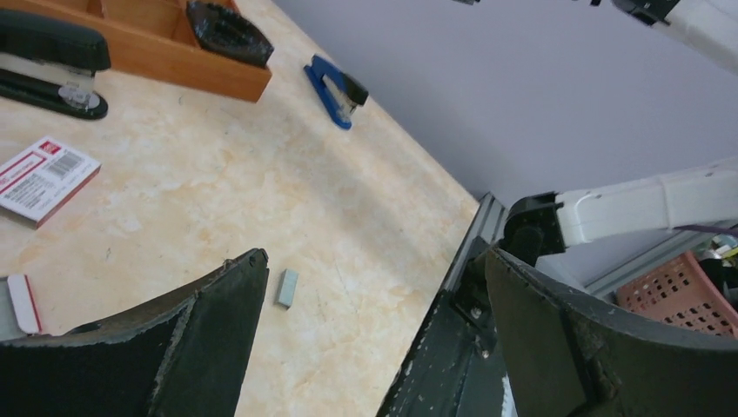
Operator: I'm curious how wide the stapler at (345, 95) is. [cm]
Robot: 6.3cm.
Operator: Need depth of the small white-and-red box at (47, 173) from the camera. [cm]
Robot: 25.8cm.
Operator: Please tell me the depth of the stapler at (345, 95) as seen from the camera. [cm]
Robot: 58.7cm.
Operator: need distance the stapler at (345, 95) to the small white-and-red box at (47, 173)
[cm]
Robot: 40.5cm.
